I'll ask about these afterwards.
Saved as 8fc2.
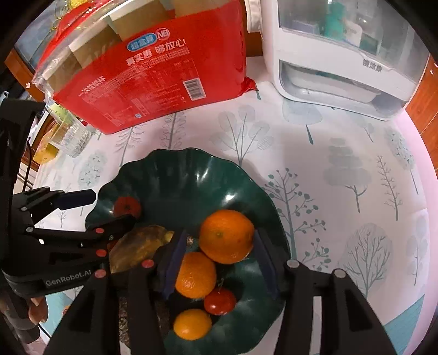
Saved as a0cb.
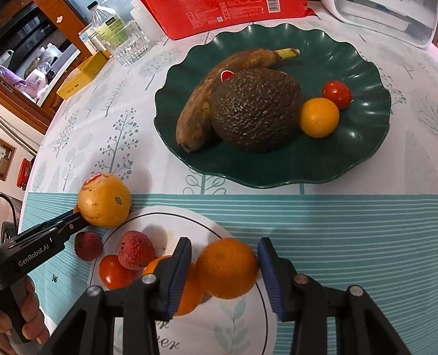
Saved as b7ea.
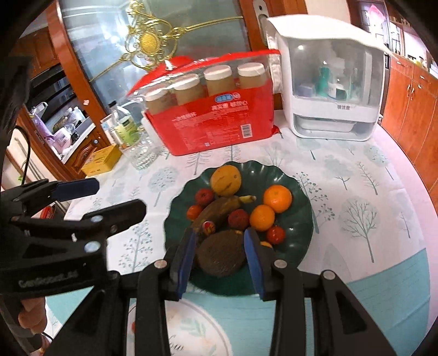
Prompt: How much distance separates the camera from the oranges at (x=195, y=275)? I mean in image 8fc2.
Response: 11.5 cm

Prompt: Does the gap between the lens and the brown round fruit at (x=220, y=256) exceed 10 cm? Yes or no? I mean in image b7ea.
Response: Yes

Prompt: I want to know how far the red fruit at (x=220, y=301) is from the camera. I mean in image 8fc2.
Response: 11.5 cm

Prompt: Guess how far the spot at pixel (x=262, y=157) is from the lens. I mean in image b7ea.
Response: 36.2 cm

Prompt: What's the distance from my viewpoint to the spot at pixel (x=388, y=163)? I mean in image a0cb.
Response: 11.9 cm

